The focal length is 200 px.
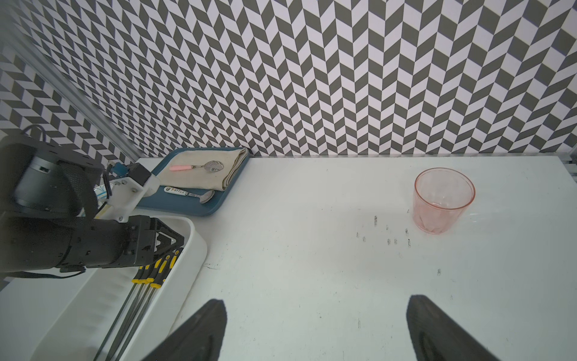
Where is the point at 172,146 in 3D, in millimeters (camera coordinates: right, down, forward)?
(-412, -125, 652)

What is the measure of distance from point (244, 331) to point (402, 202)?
13.19 inches

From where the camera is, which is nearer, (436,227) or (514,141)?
(436,227)

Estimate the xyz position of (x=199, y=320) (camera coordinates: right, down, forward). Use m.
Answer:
(-0.039, 0.049, 0.079)

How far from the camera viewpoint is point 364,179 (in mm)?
433

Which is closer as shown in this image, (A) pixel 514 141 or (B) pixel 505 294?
(B) pixel 505 294

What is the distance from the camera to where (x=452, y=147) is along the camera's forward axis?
0.424 m

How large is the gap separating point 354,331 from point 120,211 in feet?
1.210

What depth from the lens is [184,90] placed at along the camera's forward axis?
494mm

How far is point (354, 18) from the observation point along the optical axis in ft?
1.049

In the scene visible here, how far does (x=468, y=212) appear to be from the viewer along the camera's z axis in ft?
1.117

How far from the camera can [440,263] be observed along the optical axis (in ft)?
0.987

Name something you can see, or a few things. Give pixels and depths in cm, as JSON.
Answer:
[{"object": "pink cup", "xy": [443, 199], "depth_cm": 32.4}]

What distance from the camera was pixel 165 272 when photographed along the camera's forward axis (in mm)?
368

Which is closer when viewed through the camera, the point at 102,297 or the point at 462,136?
the point at 102,297

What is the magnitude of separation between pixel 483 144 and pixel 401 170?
16.1 cm

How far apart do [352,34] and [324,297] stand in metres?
0.396

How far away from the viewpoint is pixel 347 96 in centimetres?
40.9
